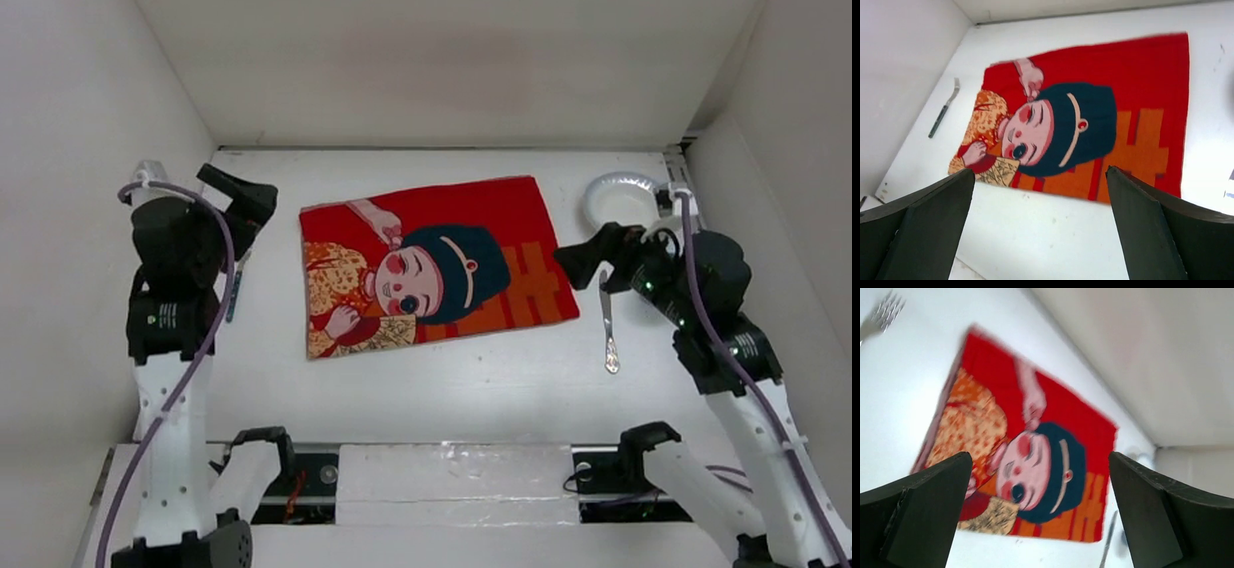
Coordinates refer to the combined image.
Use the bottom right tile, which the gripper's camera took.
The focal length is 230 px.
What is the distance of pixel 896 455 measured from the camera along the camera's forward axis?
0.34 m

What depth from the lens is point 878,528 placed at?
6.9 centimetres

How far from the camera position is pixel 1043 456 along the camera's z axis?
0.53m

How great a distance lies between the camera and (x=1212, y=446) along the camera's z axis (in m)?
0.91

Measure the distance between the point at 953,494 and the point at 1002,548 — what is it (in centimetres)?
38.7

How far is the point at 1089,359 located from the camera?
678 mm

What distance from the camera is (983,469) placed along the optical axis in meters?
0.42

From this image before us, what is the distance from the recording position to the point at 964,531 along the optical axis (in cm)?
40.1

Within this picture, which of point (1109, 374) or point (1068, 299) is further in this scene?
point (1109, 374)

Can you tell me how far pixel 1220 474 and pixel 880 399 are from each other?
106.6 cm

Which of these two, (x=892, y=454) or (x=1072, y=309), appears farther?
(x=1072, y=309)

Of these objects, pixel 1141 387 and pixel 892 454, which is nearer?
pixel 892 454

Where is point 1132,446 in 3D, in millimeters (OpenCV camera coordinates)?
(300, 54, 821)

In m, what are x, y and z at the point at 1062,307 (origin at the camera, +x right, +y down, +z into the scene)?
(0.035, -0.314, 0.572)

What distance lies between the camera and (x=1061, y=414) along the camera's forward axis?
1.888 feet

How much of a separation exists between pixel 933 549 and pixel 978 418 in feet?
1.10

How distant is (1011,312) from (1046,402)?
21.2 cm

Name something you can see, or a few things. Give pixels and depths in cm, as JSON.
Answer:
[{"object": "fork", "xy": [880, 314], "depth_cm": 33.2}]
